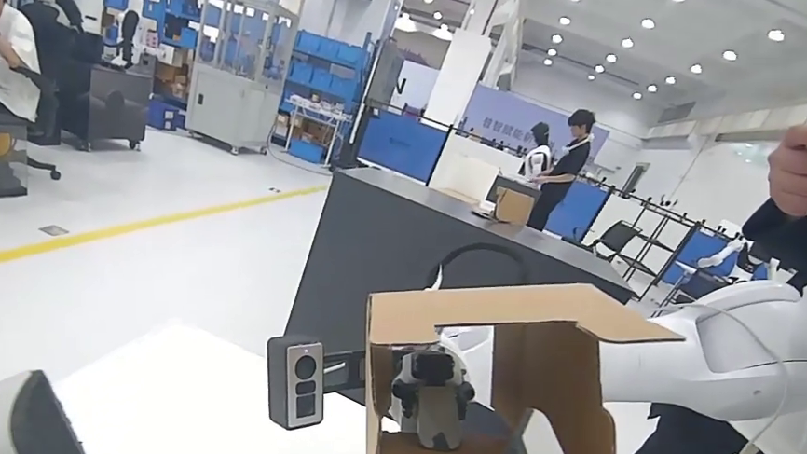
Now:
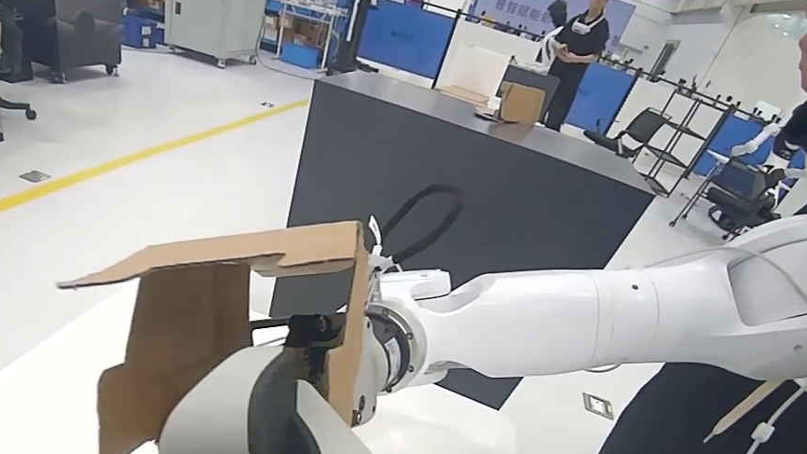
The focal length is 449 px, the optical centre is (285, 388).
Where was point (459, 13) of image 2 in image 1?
[451, 128]
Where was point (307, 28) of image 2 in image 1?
[314, 128]
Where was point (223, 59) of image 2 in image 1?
[236, 147]
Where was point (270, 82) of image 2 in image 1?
[278, 171]
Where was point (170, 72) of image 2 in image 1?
[188, 153]
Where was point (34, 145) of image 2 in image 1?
[55, 202]
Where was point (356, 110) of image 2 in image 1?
[369, 199]
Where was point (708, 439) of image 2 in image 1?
out of view
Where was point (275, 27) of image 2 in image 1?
[286, 125]
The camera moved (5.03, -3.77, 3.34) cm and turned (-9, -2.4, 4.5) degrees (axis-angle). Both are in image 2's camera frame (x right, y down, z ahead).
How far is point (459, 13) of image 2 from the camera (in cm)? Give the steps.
In image 1: (451, 128)
Lens distortion: too large to triangulate
Depth by eye ≈ 537.9 cm
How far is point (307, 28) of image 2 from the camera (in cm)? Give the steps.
In image 1: (314, 128)
Lens distortion: too large to triangulate
Depth by eye ≈ 568.2 cm
